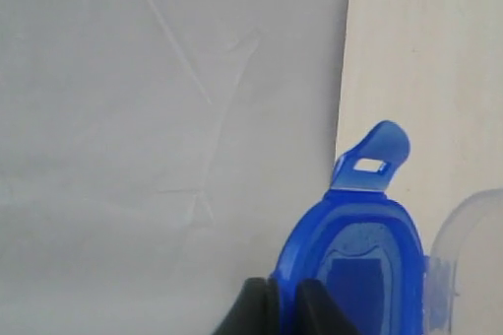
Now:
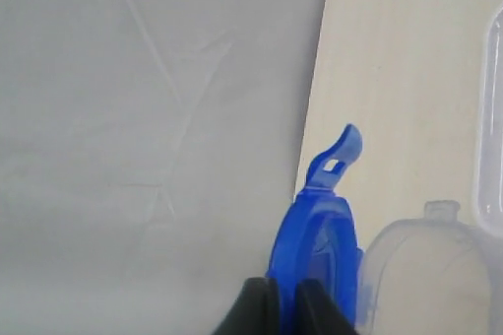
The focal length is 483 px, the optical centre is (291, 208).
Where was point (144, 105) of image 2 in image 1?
[176, 111]
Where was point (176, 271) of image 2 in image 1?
[217, 275]
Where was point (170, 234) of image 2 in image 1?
[209, 237]
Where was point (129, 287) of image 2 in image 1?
[172, 293]
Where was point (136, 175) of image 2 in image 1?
[172, 181]
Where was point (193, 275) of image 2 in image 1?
[234, 278]
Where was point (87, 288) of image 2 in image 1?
[130, 296]
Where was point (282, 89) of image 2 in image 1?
[312, 84]
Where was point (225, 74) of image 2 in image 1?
[254, 74]
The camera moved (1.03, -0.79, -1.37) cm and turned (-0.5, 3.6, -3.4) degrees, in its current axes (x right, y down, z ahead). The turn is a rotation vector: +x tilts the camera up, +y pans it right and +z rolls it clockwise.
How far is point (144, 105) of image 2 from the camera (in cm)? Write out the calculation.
Match in image 1: (176, 111)
Lens distortion: small
Without the rotation = (176, 111) rotated by (0.5, -3.6, 3.4) degrees = (149, 97)
Parallax in y = 97 - 105 = -8 px, too small to triangulate
Depth by eye ≈ 60.9 cm
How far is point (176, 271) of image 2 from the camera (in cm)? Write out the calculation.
Match in image 1: (217, 275)
Lens distortion: small
Without the rotation = (217, 275) rotated by (0.5, -3.6, 3.4) degrees = (182, 266)
Parallax in x = 182 - 176 = 6 px, too small to triangulate
Depth by eye ≈ 60.3 cm
